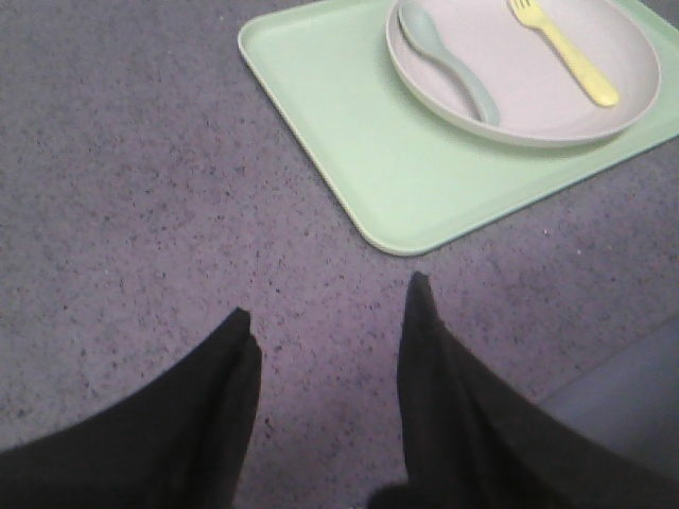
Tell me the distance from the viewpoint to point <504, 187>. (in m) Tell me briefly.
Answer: From the lens, point <504, 187> is about 0.380 metres away.
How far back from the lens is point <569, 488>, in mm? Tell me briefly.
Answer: In camera coordinates, point <569, 488> has a depth of 61 millimetres.
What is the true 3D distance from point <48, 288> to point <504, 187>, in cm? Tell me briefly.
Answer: distance from point <48, 288> to point <504, 187> is roughly 30.9 centimetres
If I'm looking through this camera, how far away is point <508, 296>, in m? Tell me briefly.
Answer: The camera sees point <508, 296> at a depth of 0.334 metres.
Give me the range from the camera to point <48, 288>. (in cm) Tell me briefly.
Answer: Point <48, 288> is at a depth of 31.5 centimetres.
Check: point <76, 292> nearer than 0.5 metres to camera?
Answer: yes
